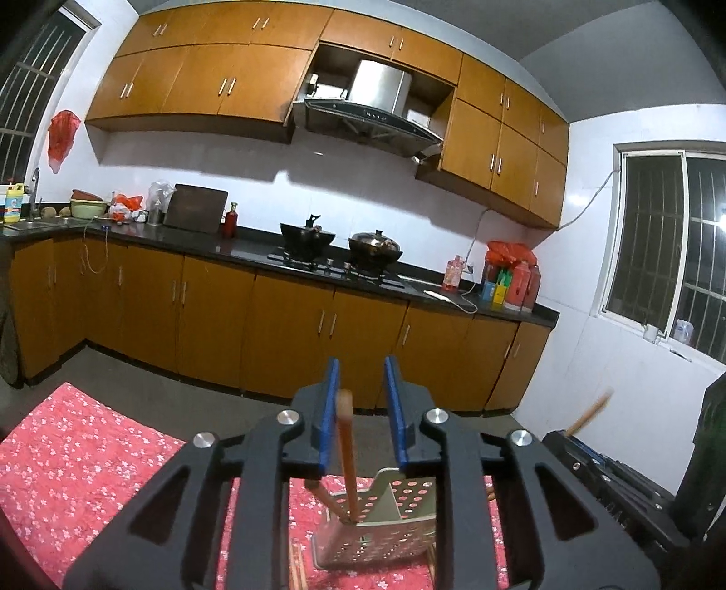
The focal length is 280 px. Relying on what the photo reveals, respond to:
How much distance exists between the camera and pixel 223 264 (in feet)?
3.846

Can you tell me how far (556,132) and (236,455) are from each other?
2543 mm

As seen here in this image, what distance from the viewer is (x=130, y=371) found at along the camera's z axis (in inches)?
44.68

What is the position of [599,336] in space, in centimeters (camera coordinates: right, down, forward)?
(147.5, 25.0, 125.5)

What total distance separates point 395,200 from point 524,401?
5.782 ft

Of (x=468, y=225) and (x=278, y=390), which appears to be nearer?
(x=278, y=390)

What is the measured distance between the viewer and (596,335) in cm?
127.8

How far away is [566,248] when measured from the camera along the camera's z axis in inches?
64.26

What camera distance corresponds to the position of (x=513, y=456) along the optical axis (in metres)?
0.061

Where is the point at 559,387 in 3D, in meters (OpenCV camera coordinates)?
(1.335, 0.616, 1.470)

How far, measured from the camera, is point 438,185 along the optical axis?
5.981ft

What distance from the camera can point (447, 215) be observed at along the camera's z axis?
191.0 cm

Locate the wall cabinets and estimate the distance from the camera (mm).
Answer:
[204,82], 1060 mm

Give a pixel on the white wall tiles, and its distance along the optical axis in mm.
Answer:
(363, 181), 1750 mm

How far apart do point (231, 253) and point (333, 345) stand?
26.64 inches

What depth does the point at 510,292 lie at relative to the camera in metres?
1.790

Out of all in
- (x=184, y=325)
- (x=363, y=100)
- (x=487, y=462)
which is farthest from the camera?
(x=363, y=100)

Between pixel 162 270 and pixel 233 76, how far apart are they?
115.2 cm

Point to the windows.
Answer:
[670, 253]

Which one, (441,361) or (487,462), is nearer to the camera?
(487,462)
